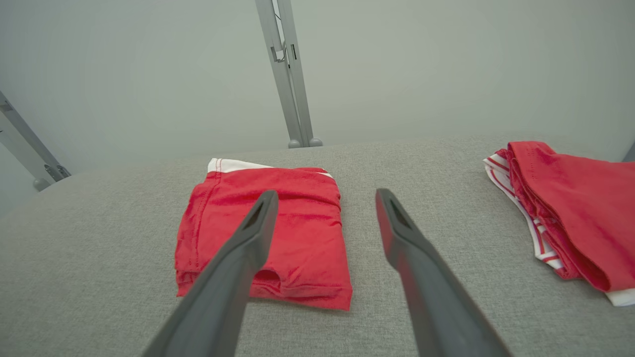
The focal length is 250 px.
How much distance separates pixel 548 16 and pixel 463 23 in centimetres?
18.0

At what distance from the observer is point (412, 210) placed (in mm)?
278

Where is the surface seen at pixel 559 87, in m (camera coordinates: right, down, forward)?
(0.609, -0.226, 0.585)

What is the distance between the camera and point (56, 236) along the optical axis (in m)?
0.340

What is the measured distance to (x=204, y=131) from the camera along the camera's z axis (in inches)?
31.21

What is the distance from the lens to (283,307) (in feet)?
0.693

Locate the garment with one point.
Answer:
(278, 232)

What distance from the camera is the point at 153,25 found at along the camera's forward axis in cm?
62.1

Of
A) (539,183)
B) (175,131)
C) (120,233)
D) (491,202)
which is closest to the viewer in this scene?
(539,183)

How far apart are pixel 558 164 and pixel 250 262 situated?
12.98 inches

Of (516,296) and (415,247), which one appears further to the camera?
(516,296)

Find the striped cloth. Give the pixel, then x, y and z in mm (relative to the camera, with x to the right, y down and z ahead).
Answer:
[570,213], at (229, 33, 211)

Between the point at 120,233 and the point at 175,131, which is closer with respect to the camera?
the point at 120,233

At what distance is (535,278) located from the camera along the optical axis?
0.658 ft

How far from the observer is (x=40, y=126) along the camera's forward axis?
2.835 feet

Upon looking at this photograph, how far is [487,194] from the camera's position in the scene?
28.4 cm

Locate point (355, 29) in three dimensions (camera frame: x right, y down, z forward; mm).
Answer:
(95, -349, 574)

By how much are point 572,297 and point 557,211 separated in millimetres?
72

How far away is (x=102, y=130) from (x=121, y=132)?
72 mm
